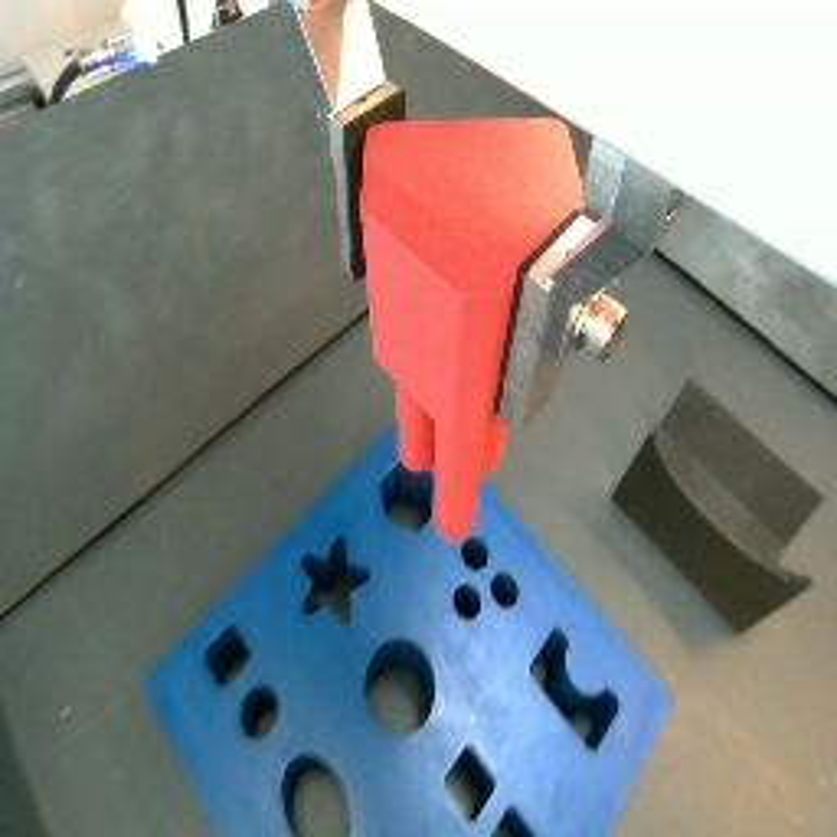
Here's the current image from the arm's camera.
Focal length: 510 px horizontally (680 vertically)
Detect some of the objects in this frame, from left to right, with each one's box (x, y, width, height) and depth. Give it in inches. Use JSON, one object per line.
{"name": "blue shape sorting board", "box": [147, 432, 523, 405], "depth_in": 12.1}
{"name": "black curved block", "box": [615, 383, 206, 248], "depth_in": 16.7}

